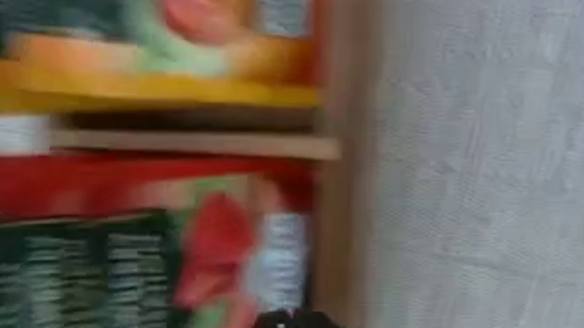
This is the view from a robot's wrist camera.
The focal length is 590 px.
the point at <544, 17> distance to camera (millimeters): 158
the point at <165, 250> distance to camera (millimeters): 119
the point at <288, 15> distance to camera (millimeters): 132
